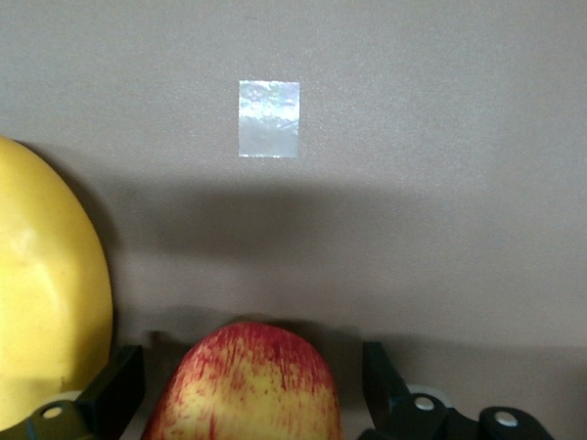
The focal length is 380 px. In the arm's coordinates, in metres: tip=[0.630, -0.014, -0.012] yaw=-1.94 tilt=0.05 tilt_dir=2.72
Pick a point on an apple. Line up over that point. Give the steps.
Apple: at (245, 384)
Where the gripper would land: (255, 352)
Error right in the image ≈ 0.001 m
Error up in the image ≈ 0.017 m, ignoring height (the point only appears below the landing spot because of the viewpoint)
Image right, in the arm's axes = (cos(yaw), sin(yaw)) = (cos(-1.94), sin(-1.94)) = (-0.361, -0.933)
Image up, in the arm's axes = (-sin(yaw), cos(yaw)) = (0.933, -0.361)
Move = error right × image right + error up × image up = 0.001 × (-0.361, -0.933) + 0.017 × (0.933, -0.361) = (0.016, -0.007) m
New position = tip + move = (0.630, -0.014) + (0.016, -0.007) = (0.646, -0.021) m
Distance to move = √(0.016² + (-0.007)²) = 0.017 m
Lined up before moving (within 0.02 m)? 0.017 < 0.02, so yes
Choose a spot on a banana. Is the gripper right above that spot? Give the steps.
Banana: at (34, 284)
Where the gripper would land: (255, 352)
Error right in the image ≈ -0.069 m
Error up in the image ≈ 0.044 m
Image right, in the arm's axes = (cos(yaw), sin(yaw)) = (cos(-1.94), sin(-1.94)) = (-0.361, -0.933)
Image up, in the arm's axes = (-sin(yaw), cos(yaw)) = (0.933, -0.361)
Move = error right × image right + error up × image up = -0.069 × (-0.361, -0.933) + 0.044 × (0.933, -0.361) = (0.066, 0.048) m
New position = tip + move = (0.630, -0.014) + (0.066, 0.048) = (0.696, 0.034) m
Distance to move = √(0.066² + 0.048²) = 0.082 m
Lined up (within 0.02 m)? 0.082 ≥ 0.02, so no
